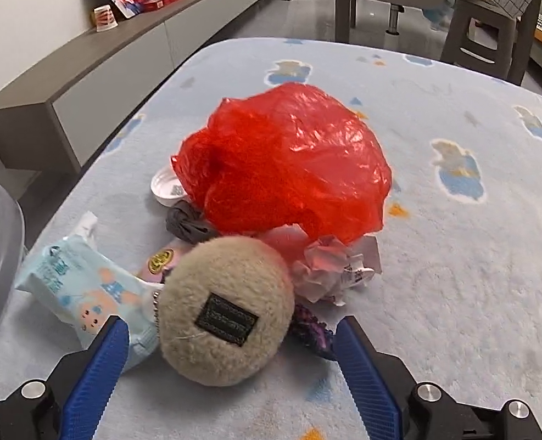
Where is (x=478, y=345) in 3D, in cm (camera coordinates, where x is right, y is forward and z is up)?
(13.3, 17.2, -7.4)

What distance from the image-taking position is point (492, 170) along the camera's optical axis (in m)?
0.281

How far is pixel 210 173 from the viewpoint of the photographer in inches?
7.65

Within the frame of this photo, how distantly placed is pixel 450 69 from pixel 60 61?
0.915 metres

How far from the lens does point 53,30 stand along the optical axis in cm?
77.7

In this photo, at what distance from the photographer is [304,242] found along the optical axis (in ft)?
0.744

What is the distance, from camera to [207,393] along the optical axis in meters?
0.159

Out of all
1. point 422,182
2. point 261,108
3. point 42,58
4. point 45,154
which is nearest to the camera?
point 261,108

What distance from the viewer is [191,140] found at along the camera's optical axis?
0.196 metres

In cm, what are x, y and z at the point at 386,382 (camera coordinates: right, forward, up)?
(3.1, 7.8, -4.2)

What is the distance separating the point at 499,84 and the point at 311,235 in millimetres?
488

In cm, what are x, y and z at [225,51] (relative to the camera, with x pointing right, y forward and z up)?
(-6.2, 46.3, 25.6)

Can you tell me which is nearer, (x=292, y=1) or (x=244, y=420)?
(x=244, y=420)

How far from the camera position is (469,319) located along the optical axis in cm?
18.5

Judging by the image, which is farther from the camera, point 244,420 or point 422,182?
point 422,182

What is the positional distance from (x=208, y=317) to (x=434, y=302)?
14.4 cm

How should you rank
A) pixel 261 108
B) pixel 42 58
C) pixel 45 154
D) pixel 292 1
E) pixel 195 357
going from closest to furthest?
pixel 195 357, pixel 261 108, pixel 45 154, pixel 42 58, pixel 292 1

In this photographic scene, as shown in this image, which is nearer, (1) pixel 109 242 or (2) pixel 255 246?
(2) pixel 255 246

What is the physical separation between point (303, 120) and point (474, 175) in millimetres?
218

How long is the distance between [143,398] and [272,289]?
95 millimetres

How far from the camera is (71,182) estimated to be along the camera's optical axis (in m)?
0.946

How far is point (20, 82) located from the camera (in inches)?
26.23

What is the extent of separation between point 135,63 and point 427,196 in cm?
85.4
